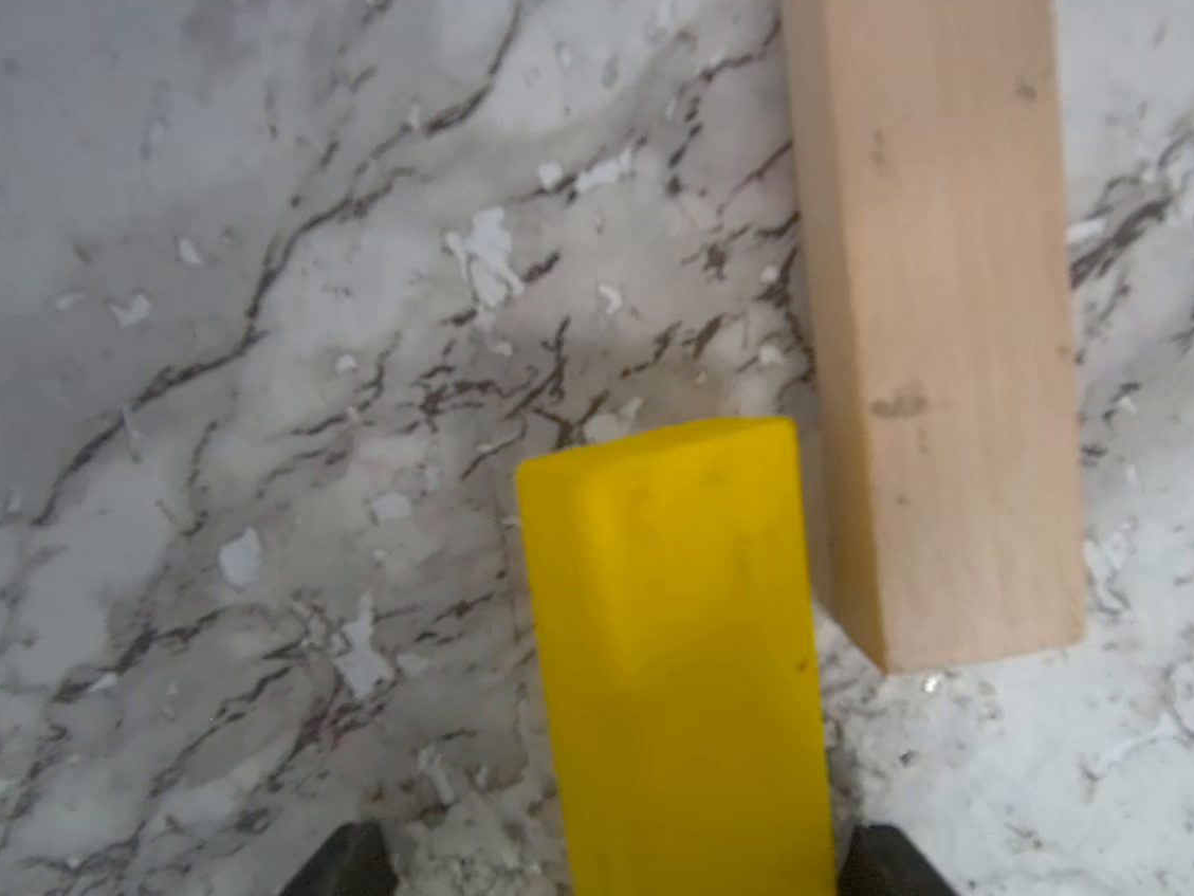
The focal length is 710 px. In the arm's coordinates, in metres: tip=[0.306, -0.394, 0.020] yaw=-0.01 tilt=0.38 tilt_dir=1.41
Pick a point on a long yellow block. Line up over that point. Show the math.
Long yellow block: at (714, 881)
Spot straight below the gripper: (608, 854)
Gap right in the image ≈ 0.009 m
Gap up in the image ≈ 0.011 m (as if seen from straight overhead; perspective puts the point's pixel below the landing spot)
Image right, in the arm's axes = (cos(yaw), sin(yaw)) = (cos(-0.01), sin(-0.01)) = (1.000, -0.010)
Image up, in the arm's axes = (-sin(yaw), cos(yaw)) = (0.010, 1.000)
Move = gap right · image right + gap up · image up = 0.009 · (1.000, -0.010) + 0.011 · (0.010, 1.000) = (0.009, 0.011) m
Target = tip + move = (0.306, -0.394) + (0.009, 0.011) = (0.315, -0.383) m
Length of the move = √(0.009² + 0.011²) = 0.014 m
Lined up already (within 0.02 m)? 0.014 < 0.02, so yes
